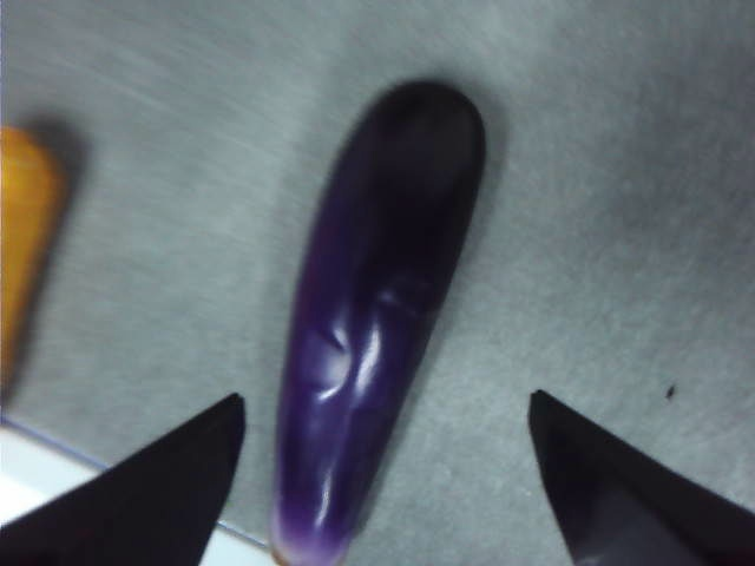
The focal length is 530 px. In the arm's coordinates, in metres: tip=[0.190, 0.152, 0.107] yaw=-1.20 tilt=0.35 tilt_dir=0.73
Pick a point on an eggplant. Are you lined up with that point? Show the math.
Eggplant: pixel (392, 223)
Where the gripper would land: (407, 365)
Error right in the picture ≈ -0.006 m
Error up in the picture ≈ 0.046 m
Picture right, in the arm's axes = (cos(yaw), sin(yaw)) = (cos(-1.20), sin(-1.20)) = (0.362, -0.932)
Picture up, in the arm's axes = (-sin(yaw), cos(yaw)) = (0.932, 0.362)
Move = error right × picture right + error up × picture up = -0.006 × (0.362, -0.932) + 0.046 × (0.932, 0.362) = (0.041, 0.022) m
New position = tip + move = (0.190, 0.152) + (0.041, 0.022) = (0.231, 0.174) m
Length of the move = √(0.041² + 0.022²) = 0.047 m
Lined up (within 0.02 m)? 0.047 ≥ 0.02, so no
